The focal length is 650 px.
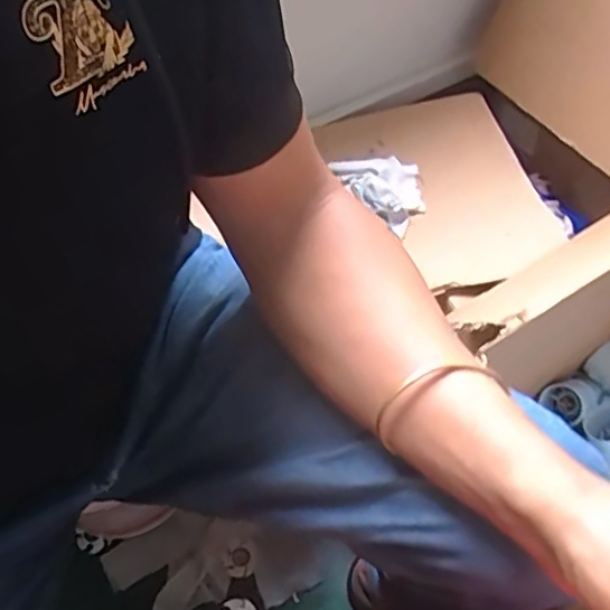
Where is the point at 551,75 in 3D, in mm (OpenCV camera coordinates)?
(325, -303, 871)

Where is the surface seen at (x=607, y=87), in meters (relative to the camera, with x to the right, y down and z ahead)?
(0.372, -0.267, 0.813)

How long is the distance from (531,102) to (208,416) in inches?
27.62

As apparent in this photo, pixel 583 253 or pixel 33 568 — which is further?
pixel 583 253

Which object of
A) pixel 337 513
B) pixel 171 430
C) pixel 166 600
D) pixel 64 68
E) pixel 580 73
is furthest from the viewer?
pixel 580 73

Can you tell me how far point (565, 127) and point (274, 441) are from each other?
67.6cm

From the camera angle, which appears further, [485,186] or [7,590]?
[485,186]

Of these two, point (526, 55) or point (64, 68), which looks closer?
point (64, 68)

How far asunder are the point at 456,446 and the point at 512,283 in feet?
2.17

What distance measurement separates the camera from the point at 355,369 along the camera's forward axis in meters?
0.34

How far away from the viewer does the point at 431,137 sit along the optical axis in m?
0.93

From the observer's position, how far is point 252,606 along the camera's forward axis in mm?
754

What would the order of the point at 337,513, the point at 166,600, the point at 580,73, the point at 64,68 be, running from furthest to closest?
the point at 580,73 > the point at 166,600 > the point at 337,513 > the point at 64,68

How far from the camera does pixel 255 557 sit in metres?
0.79

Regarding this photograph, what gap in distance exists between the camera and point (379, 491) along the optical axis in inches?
14.26

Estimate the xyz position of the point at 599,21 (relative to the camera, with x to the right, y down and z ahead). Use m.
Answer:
(0.355, -0.341, 0.797)

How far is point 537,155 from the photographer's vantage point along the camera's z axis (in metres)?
1.05

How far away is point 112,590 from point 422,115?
759mm

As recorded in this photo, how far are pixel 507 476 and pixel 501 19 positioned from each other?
79.6cm

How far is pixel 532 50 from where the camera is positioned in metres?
0.88

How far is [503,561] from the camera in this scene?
1.091ft

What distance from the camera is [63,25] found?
8.86 inches

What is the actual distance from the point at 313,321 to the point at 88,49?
17.6cm
